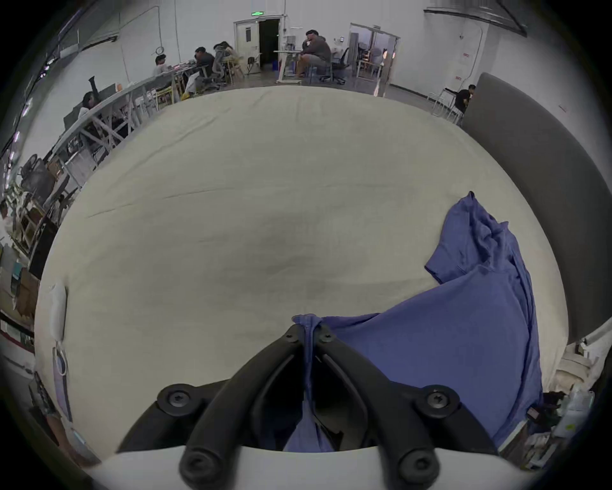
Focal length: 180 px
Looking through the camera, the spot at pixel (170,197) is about 26.8 cm away.
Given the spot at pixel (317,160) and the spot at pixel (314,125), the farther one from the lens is the spot at pixel (314,125).
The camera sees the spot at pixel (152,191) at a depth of 27.1 cm.
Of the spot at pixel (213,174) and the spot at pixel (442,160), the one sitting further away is the spot at pixel (442,160).
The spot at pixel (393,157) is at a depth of 36.0 cm.
